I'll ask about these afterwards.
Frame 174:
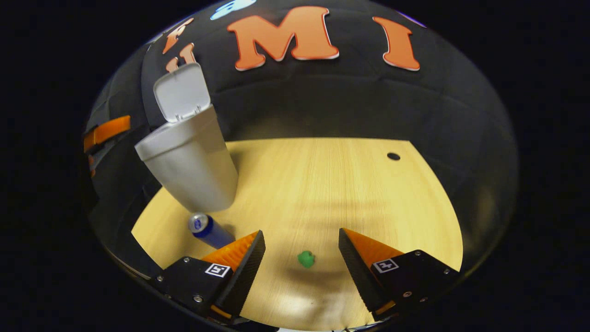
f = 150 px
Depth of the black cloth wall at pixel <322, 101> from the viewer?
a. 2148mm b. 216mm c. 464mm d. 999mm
c

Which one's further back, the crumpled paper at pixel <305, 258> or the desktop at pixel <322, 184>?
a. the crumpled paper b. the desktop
b

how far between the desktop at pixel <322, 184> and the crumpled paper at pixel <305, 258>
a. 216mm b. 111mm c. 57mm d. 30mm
a

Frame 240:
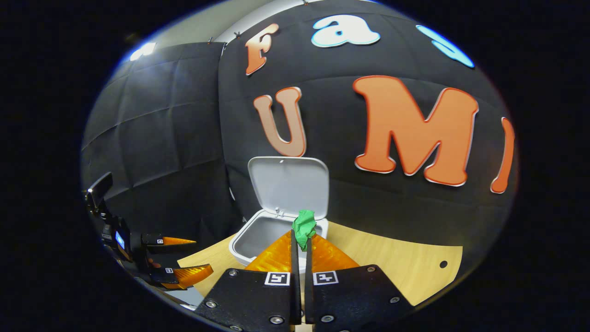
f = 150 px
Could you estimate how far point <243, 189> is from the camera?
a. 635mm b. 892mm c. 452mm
b

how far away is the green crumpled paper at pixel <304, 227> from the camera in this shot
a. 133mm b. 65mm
a

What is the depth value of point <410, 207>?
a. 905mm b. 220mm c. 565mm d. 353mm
d

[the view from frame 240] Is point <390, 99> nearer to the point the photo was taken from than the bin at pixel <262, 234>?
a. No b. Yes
b

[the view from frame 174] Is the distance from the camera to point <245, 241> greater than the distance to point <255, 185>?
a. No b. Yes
a

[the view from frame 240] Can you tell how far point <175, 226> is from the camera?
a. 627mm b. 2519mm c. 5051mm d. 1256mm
a

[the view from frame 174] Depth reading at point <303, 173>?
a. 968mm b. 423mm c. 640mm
b

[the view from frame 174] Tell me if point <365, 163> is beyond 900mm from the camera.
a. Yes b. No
b

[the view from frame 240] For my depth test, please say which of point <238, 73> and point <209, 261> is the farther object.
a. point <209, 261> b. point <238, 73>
b

